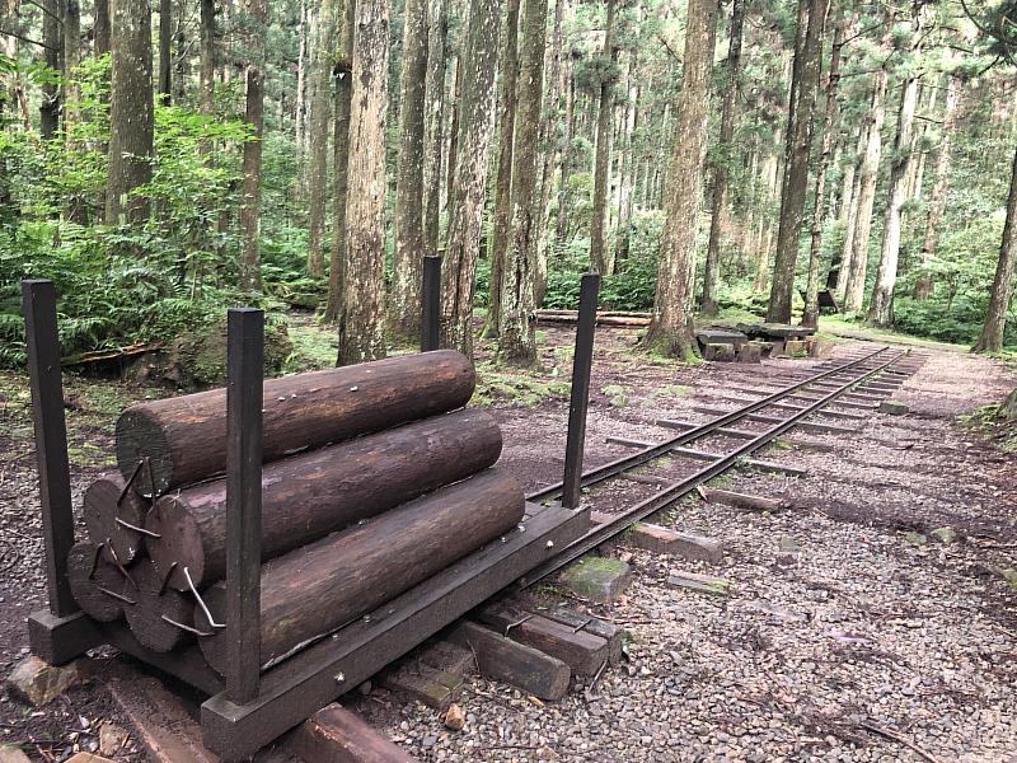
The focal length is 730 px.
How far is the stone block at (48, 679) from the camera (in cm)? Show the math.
Opposite edges: (6, 681), (82, 681)
True size ~ 31.3 cm
Apparent size = 82 - 6 = 76 px
Depth = focal length * true size / apparent size = 730 * 31.3 / 76 = 300.6 cm
